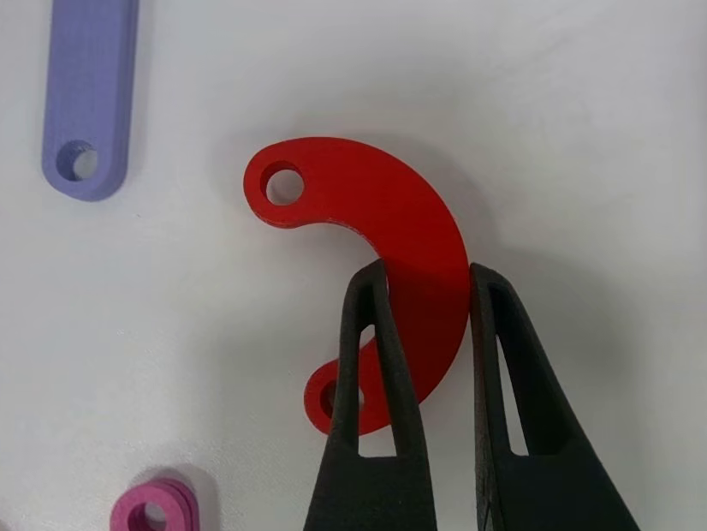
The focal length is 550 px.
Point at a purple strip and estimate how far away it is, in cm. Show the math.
Position in the image: (87, 95)
Edge pixels: (46, 96), (132, 102)
Size in pixels = sqrt((132 - 46)**2 + (102 - 96)**2) = 86 px
Physical size ~ 2.0 cm
Distance = focal length * physical size / size in pixels = 550 * 2.0 / 86 = 12.8 cm
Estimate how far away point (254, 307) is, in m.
0.133
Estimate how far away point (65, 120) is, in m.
0.131
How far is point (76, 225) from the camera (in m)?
0.136
